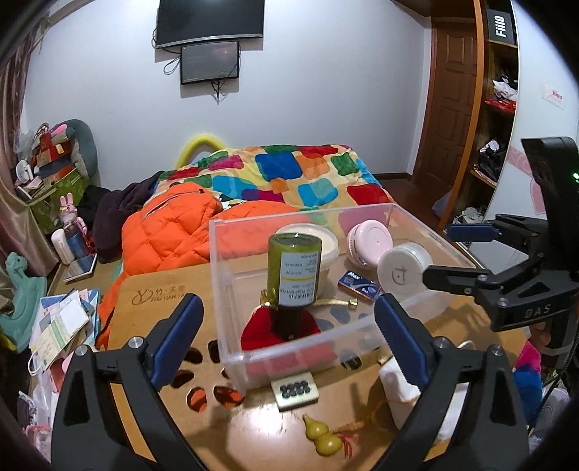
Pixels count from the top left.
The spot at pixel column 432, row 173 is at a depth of 1.94 m.
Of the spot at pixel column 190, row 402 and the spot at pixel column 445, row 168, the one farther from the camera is the spot at pixel column 445, row 168.
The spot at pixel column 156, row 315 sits 0.21 m from the camera.
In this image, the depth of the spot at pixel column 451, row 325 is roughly 0.20 m.
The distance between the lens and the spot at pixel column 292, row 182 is 0.79 m.
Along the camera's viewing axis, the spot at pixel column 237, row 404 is 0.14 m out.
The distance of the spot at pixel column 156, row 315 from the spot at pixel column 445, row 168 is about 2.42 m.
